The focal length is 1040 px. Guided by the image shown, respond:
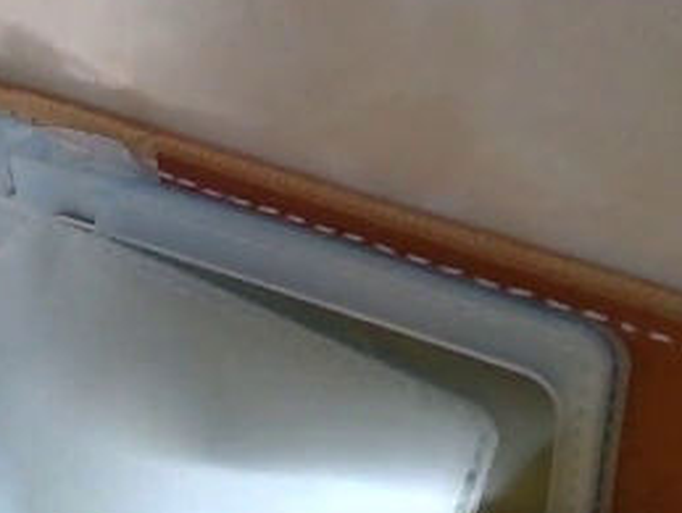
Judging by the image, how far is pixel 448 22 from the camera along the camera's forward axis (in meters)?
0.077

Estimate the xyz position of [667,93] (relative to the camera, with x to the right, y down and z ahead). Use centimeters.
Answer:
(2.2, -1.1, 7.1)

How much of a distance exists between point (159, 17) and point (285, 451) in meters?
0.042

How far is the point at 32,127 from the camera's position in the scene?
10.7 cm

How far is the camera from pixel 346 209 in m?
0.090

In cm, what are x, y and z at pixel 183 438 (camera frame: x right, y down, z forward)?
(-1.6, 1.8, 10.6)

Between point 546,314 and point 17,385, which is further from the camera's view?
point 17,385

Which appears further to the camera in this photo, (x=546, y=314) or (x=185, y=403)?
(x=185, y=403)

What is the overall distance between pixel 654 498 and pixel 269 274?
0.120 feet

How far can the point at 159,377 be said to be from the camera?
10.4 cm

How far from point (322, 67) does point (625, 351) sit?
0.033 m

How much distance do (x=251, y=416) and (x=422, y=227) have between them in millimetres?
27

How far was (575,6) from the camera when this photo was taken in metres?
0.071

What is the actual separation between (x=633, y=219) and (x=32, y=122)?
0.063 meters

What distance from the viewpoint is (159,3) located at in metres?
0.092

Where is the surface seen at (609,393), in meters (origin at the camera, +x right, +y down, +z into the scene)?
(0.021, 0.010, 0.082)

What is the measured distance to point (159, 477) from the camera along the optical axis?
111 mm

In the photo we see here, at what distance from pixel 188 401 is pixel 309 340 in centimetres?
1.8

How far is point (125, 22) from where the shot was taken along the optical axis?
96 millimetres

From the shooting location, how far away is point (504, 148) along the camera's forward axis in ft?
0.263
